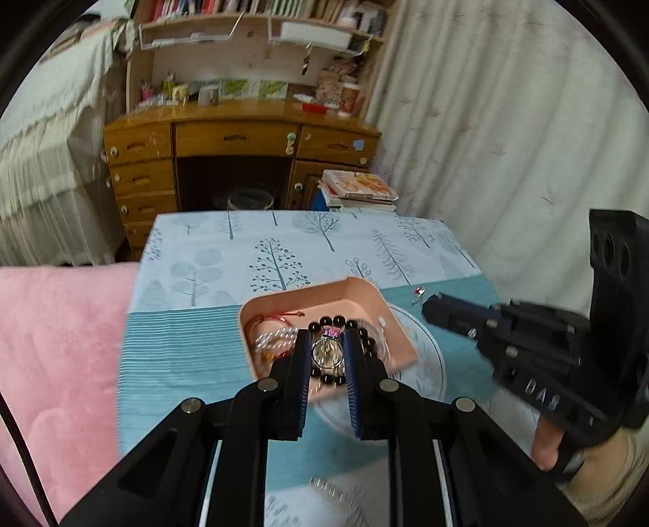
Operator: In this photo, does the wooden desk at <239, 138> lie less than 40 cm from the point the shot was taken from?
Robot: no
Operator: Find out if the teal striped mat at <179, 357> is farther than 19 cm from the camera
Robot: yes
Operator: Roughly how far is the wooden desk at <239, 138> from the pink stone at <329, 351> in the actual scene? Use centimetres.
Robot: 87.8
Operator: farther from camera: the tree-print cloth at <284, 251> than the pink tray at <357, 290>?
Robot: yes
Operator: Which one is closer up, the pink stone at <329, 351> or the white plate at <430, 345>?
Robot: pink stone
